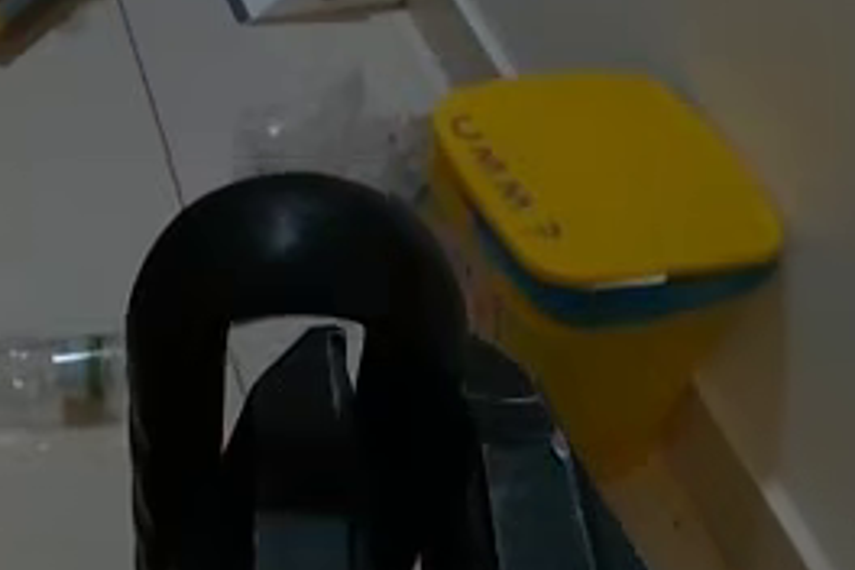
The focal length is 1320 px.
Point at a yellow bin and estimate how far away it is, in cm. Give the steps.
Location: (613, 234)
Edge pixels: (479, 85), (702, 358)
Size in the image = √((702 - 479)² + (358 - 85)²) = 353 px
Physical size ≈ 26.0 cm
Distance from the camera = focal length × physical size / size in the image = 1320 × 26.0 / 353 = 97.2 cm
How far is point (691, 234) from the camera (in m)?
0.897
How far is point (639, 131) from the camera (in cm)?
96.9
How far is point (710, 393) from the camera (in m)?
1.018
